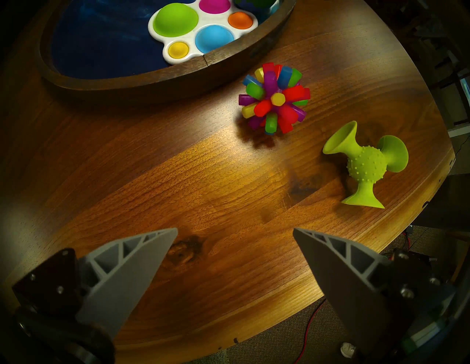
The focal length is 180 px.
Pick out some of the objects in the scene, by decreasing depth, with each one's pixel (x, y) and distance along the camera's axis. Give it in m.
1. white pop bubble toy: [186, 32]; 0.195 m
2. green suction cup toy: [368, 165]; 0.187 m
3. wooden tray: [198, 75]; 0.174 m
4. colorful spiky ball: [273, 98]; 0.154 m

